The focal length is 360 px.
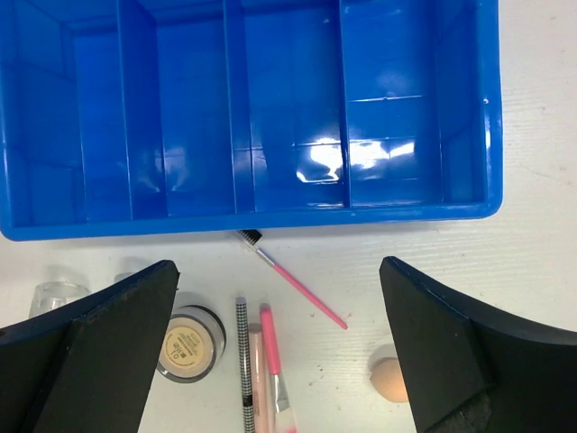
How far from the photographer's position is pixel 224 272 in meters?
0.32

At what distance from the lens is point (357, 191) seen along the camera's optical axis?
11.95 inches

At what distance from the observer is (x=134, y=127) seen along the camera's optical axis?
0.28m

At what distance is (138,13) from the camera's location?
0.29m

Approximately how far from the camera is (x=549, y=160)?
28.8 cm

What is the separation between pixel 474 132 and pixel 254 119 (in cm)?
17.3

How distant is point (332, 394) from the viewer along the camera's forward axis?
317mm

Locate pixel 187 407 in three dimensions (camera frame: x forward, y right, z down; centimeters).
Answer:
(33.3, -9.6, 17.7)

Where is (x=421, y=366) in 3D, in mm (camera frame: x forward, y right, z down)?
(104, 39, 43)

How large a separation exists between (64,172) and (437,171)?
1.047 ft

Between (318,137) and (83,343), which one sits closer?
(83,343)

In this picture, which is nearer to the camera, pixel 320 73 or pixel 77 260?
pixel 320 73

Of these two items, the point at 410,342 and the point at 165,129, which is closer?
the point at 410,342

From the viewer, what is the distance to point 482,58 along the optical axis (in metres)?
0.21

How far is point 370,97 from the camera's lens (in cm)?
29.8

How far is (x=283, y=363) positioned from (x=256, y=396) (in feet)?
0.12

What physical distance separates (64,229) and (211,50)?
19.2 centimetres

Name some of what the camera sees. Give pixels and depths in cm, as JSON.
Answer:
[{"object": "thin pink brush", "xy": [294, 281], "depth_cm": 31.4}, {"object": "blue tray", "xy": [270, 219], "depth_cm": 23.1}, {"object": "peach sponge", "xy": [389, 379], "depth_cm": 28.6}]
